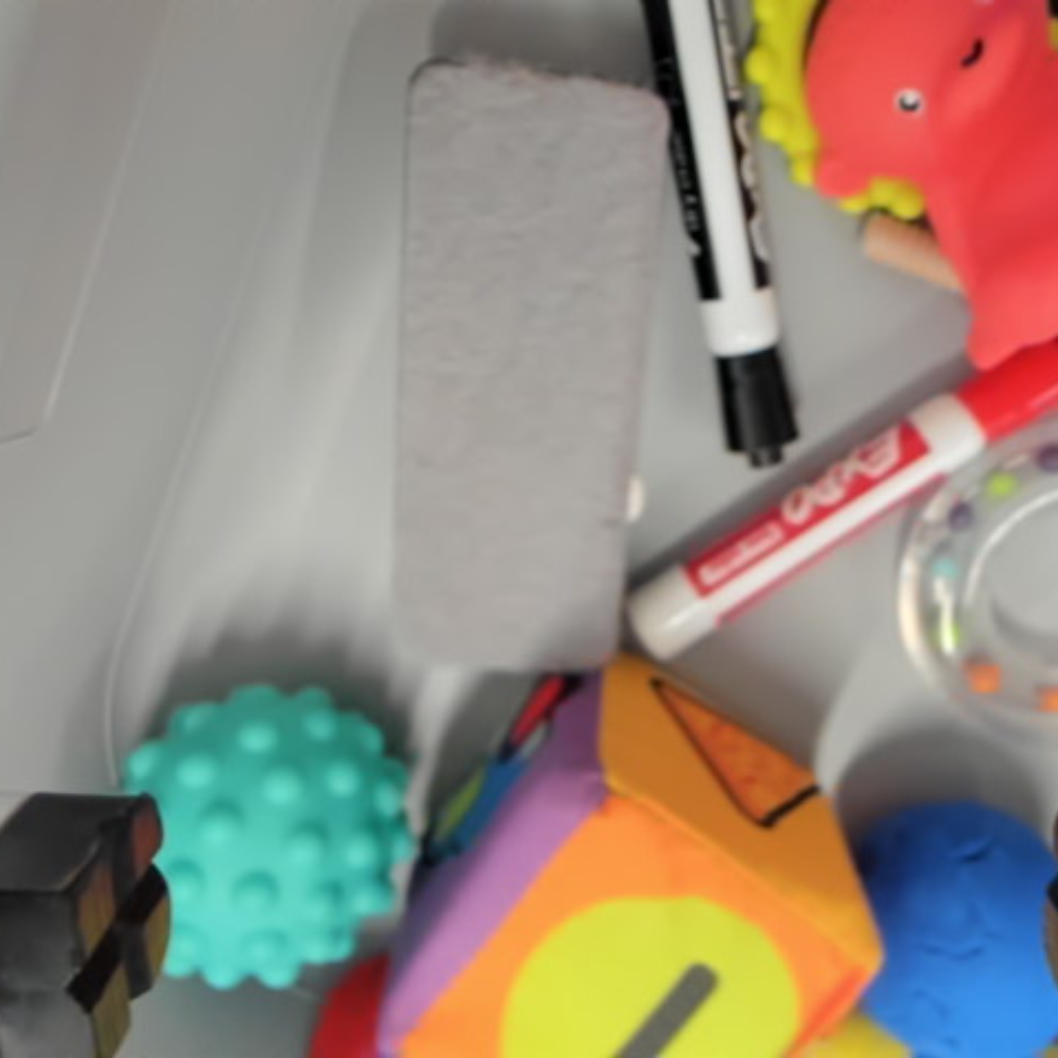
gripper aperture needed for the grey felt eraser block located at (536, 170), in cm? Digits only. 5.1
